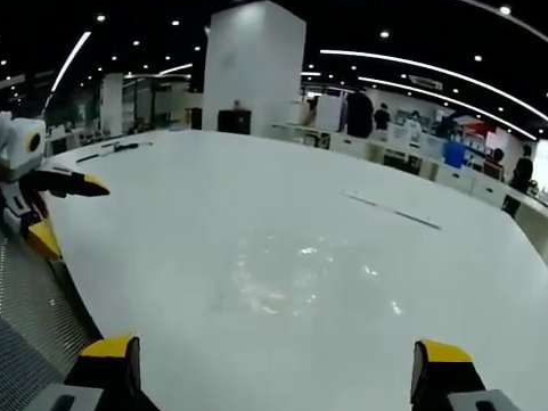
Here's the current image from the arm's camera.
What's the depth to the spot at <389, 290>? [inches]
Close to 11in.
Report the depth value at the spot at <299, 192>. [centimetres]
The depth is 59cm.
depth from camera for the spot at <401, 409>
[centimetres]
I'd say 13cm.
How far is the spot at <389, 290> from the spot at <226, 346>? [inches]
Looks like 9in.
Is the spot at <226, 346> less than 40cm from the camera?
yes
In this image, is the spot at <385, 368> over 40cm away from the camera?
no
